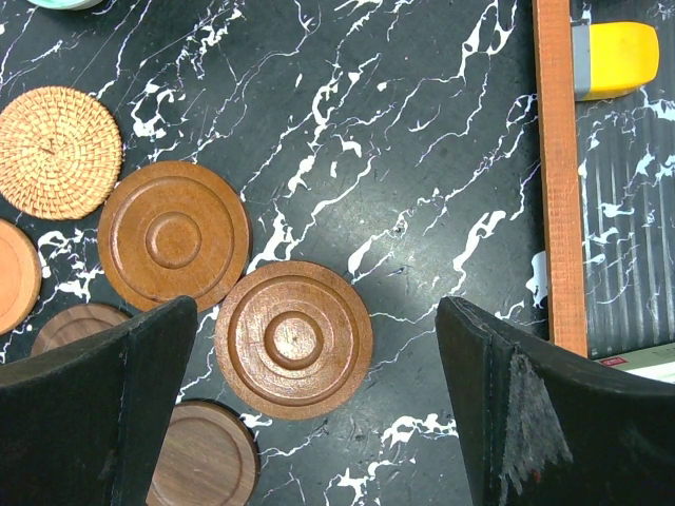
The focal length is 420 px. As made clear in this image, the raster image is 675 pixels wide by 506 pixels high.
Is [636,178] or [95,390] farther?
[636,178]

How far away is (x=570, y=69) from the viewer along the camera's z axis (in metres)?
0.26

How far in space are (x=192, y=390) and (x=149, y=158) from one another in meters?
0.17

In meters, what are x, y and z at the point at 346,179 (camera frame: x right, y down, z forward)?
(0.006, -0.054, 0.293)

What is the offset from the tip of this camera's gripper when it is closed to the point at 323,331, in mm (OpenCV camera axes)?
(-2, 34, 135)

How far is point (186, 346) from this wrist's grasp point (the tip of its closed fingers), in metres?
0.05

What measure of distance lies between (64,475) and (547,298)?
11.31 inches

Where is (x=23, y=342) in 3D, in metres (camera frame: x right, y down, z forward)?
(-0.234, 0.063, 0.305)

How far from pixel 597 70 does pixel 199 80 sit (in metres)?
0.27

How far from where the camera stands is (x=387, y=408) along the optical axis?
0.956 ft

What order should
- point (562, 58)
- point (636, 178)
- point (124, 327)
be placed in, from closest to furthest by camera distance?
point (124, 327) < point (562, 58) < point (636, 178)

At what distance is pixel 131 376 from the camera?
99 mm

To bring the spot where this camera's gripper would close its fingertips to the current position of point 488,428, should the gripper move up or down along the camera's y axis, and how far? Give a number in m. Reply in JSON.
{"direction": "down", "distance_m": 0.026}

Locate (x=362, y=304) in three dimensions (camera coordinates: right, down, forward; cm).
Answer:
(1.6, 3.2, 28.1)

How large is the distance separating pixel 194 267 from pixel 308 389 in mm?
116

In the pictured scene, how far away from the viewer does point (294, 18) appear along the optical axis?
296mm

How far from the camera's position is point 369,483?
29.2cm

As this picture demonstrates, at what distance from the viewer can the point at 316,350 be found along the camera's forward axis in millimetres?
286

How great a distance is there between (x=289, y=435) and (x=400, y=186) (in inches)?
7.63

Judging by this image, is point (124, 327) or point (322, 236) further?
point (322, 236)

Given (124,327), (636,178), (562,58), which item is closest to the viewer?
(124,327)

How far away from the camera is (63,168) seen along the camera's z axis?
297 millimetres

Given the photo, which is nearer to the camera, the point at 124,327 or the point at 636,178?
the point at 124,327

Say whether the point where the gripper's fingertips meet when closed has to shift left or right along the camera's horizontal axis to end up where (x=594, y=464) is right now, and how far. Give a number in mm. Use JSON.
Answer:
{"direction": "right", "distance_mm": 48}

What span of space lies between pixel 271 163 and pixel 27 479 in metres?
0.25

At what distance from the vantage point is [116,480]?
9.2cm

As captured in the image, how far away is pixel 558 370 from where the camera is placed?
7.9 centimetres
